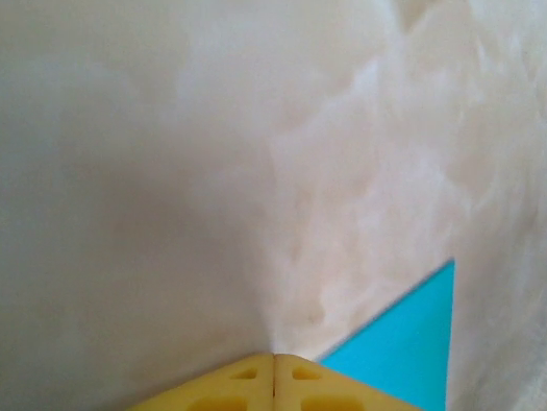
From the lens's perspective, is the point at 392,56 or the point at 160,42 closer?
the point at 160,42

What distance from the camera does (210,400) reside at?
7.0 centimetres

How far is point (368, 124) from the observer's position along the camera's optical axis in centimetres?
10.0

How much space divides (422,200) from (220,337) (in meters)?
0.08

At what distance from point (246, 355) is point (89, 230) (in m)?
0.04

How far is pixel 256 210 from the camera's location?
0.271ft

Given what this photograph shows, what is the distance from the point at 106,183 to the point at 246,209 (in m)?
0.03

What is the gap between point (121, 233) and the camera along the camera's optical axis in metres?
0.07

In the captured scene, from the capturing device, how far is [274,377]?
0.253 feet

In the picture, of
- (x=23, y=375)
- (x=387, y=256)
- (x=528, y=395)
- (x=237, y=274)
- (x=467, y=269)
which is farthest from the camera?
(x=528, y=395)

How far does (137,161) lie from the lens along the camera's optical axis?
0.212 ft

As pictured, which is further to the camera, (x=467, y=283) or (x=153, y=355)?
(x=467, y=283)

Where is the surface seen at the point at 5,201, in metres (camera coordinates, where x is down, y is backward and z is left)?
(0.000, -0.054, 0.036)

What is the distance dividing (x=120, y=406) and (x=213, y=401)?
0.02 metres

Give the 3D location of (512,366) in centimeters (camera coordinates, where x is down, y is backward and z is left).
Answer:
(9.1, -22.8, -13.6)

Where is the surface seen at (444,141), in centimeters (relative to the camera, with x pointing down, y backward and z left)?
(-2.0, -12.6, -5.2)

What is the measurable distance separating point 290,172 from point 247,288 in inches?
1.01

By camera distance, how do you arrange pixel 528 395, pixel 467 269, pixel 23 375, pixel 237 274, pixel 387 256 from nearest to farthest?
1. pixel 23 375
2. pixel 237 274
3. pixel 387 256
4. pixel 467 269
5. pixel 528 395

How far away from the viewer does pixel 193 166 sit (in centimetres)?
7.1

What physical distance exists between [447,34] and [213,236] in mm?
89

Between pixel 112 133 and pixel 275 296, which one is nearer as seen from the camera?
pixel 112 133

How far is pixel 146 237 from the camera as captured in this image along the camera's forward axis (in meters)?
0.07

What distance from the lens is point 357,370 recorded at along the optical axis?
0.12 meters
